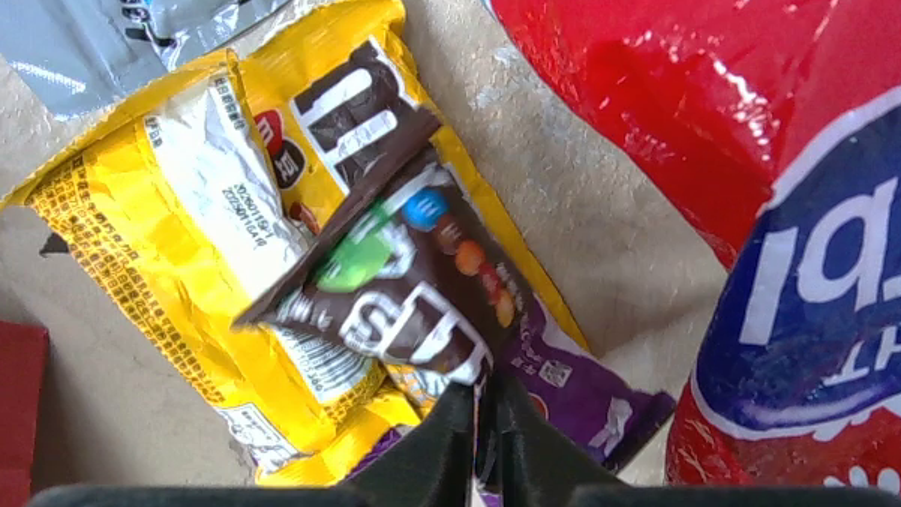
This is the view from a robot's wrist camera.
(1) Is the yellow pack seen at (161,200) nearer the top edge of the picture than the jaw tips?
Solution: yes
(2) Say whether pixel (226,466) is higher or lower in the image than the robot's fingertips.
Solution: lower
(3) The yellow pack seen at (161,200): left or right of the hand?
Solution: left
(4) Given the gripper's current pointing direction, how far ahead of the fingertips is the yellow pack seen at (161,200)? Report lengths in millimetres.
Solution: 22 mm
